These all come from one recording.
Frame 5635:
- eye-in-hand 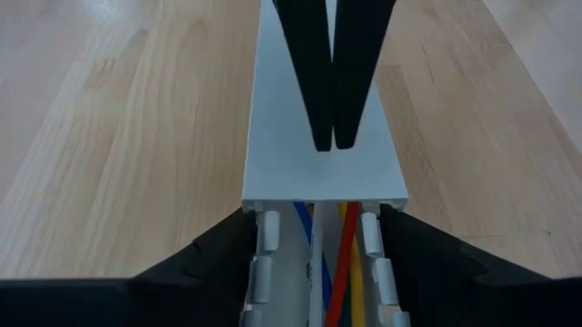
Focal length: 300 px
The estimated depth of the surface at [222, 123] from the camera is 7 inches.
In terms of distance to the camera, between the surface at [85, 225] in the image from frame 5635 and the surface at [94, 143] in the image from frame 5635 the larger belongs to the surface at [94, 143] in the image from frame 5635.
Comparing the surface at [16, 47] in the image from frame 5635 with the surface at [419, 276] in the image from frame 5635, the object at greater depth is the surface at [16, 47] in the image from frame 5635.
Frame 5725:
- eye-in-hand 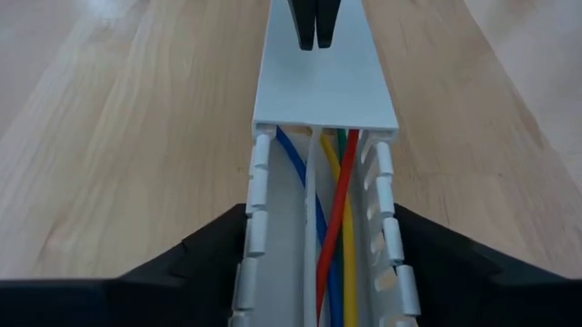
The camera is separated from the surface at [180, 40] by 8 inches.
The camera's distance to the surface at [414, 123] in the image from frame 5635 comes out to 7 inches.
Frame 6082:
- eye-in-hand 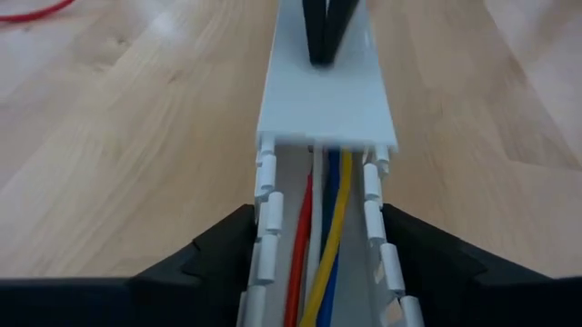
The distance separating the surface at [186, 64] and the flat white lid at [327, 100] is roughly 5 inches.
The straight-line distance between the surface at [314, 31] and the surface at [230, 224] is 4 inches.
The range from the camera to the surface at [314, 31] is 5 inches.
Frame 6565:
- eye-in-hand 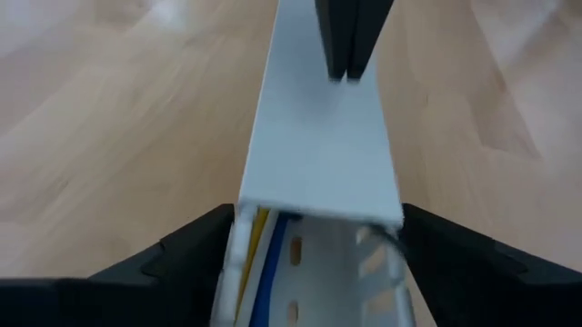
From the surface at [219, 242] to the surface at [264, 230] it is 2 inches.
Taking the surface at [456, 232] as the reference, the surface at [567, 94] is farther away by 7 inches.
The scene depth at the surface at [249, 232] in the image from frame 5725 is 3 inches.
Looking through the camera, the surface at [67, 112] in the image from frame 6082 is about 7 inches away.
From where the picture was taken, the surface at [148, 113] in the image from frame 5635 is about 7 inches away.
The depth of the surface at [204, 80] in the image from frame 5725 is 7 inches.
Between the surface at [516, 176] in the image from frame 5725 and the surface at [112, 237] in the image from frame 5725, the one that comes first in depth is the surface at [112, 237] in the image from frame 5725.
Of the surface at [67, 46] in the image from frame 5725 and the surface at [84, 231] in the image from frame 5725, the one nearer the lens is the surface at [84, 231] in the image from frame 5725.
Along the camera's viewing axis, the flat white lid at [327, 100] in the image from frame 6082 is 5 inches out.
